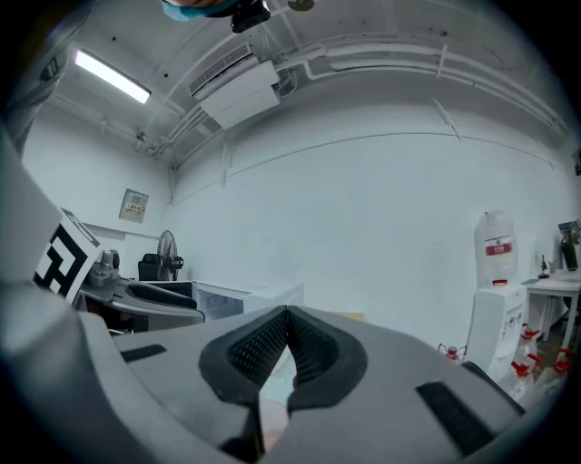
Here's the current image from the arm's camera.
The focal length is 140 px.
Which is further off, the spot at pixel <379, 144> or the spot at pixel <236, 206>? the spot at pixel <236, 206>
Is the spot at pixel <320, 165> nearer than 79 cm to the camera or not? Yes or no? no
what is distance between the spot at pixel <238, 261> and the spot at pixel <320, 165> 114.5 cm
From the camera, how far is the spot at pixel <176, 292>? 43.8 cm
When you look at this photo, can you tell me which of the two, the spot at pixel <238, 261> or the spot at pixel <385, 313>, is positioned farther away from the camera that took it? the spot at pixel <238, 261>
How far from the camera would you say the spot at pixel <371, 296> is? 77.7 cm
